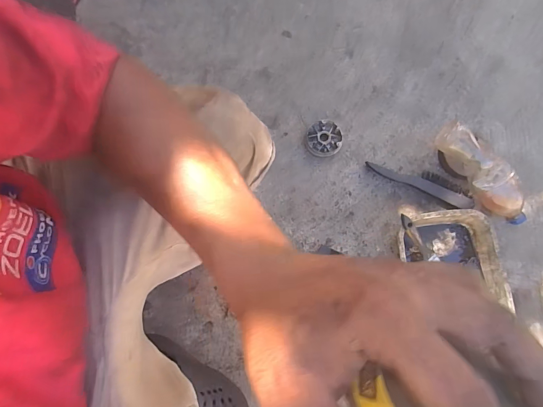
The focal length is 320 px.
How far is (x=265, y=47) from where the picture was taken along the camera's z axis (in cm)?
78.9

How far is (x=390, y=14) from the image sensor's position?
32.51 inches

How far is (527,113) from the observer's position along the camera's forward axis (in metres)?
0.759

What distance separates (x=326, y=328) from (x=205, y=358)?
2.046 feet

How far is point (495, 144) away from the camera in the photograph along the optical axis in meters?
0.732

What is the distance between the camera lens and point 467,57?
779 mm

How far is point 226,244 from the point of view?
175mm

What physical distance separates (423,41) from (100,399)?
0.949 m

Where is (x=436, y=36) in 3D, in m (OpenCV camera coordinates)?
(0.416, -0.419, 0.803)

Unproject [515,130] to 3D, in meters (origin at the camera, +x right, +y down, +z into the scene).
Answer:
(0.572, -0.172, 0.748)

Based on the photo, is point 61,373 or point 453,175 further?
point 453,175

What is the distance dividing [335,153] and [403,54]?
1.081 feet

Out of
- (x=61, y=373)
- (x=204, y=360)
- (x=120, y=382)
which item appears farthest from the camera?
(x=204, y=360)

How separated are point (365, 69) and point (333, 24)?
0.141m

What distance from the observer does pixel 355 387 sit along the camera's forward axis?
14.2cm

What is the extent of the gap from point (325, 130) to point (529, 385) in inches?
25.21

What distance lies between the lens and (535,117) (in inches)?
29.76

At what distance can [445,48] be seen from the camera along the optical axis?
78.7 cm

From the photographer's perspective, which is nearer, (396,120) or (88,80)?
(88,80)

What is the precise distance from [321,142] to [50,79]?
23.14 inches

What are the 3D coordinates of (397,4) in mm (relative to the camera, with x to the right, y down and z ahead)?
(327, -517, 831)

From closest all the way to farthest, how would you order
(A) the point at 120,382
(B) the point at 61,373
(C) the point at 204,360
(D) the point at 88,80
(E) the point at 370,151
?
(D) the point at 88,80, (B) the point at 61,373, (A) the point at 120,382, (C) the point at 204,360, (E) the point at 370,151

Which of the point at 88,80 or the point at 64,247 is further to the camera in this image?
the point at 64,247
